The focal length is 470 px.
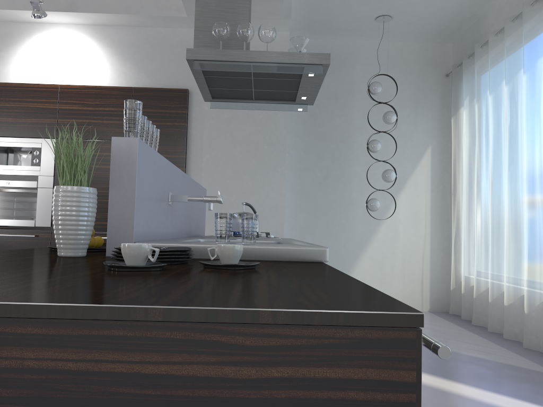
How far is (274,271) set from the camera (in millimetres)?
1278

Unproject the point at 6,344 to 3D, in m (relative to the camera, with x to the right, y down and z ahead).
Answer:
(-0.37, 0.20, 0.65)

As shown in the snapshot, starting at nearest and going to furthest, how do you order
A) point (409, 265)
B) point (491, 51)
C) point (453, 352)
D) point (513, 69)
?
point (453, 352)
point (513, 69)
point (491, 51)
point (409, 265)

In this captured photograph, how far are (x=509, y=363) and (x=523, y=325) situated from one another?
0.83m

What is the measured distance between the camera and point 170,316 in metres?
0.65

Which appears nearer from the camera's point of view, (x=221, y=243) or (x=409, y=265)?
(x=221, y=243)

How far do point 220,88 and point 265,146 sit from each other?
1.67 m

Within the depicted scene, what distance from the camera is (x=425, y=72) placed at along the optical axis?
6.18 m

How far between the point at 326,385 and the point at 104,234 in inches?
188

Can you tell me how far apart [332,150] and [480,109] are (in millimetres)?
1806

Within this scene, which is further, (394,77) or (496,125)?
(394,77)

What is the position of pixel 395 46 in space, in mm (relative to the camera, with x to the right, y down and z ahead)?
(1629, -2062, 6188)

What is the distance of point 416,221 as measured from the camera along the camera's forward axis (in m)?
6.06

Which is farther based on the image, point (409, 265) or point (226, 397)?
point (409, 265)

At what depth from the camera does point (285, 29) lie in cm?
521

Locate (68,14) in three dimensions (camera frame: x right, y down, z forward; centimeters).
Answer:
(-215, -201, 499)

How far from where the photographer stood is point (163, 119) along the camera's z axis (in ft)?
16.8

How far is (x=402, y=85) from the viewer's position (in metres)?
6.16

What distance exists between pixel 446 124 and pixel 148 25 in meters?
3.88

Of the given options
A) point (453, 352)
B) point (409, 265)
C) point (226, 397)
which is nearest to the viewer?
point (226, 397)

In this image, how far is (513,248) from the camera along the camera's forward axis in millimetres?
4414

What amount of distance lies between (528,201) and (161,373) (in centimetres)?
426

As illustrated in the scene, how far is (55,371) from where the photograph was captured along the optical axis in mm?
652
